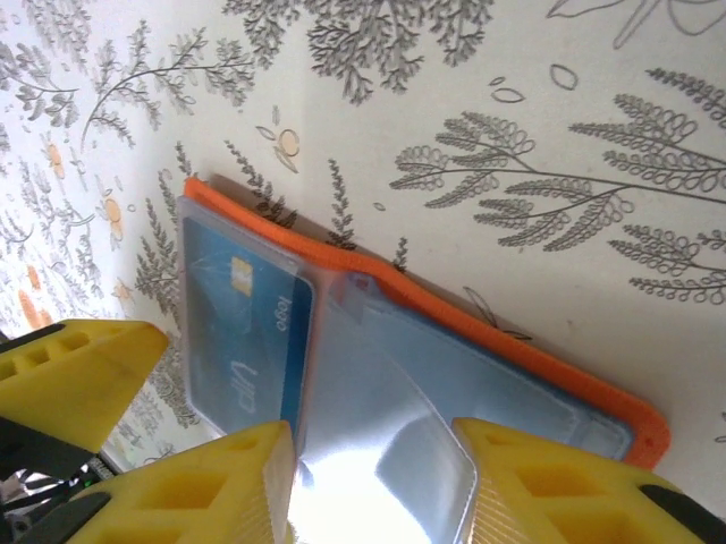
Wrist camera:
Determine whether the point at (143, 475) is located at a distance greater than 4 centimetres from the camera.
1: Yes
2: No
1
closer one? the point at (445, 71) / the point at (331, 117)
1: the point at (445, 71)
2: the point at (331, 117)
1
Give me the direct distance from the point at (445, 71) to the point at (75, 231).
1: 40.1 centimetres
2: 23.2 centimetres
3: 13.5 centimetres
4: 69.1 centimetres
2
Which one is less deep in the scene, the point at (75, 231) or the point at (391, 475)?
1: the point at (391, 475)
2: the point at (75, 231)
1
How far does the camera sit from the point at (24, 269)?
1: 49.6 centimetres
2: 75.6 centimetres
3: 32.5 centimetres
3
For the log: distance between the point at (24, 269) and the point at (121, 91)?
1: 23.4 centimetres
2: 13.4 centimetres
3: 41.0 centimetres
1
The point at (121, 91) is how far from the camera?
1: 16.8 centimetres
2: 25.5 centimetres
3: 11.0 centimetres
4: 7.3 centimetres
1
